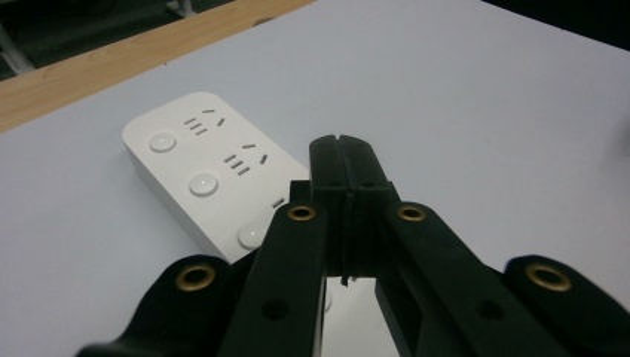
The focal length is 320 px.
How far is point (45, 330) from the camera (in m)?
0.152
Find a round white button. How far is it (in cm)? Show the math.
Position in the image: (204, 182)
Edge pixels: (194, 194), (213, 175)
Apparent size = √((213 - 194)² + (194 - 175)²) = 27 px
Real size ≈ 1.4 cm
Depth = focal length · real size / apparent size = 320 · 1.4 / 27 = 16.6 cm
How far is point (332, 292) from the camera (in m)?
0.143
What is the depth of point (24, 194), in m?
0.198
